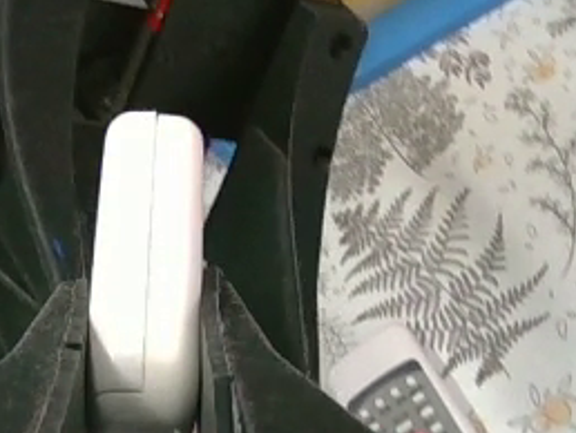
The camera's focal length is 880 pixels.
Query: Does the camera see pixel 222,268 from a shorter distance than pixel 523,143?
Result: yes
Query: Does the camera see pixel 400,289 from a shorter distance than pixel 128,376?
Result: no
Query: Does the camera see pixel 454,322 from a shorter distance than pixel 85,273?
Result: no
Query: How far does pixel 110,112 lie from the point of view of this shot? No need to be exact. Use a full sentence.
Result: By my estimate, pixel 110,112 is 10 inches from the camera.
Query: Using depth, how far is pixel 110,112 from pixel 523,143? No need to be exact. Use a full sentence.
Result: The real-world distance between pixel 110,112 and pixel 523,143 is approximately 13 inches.
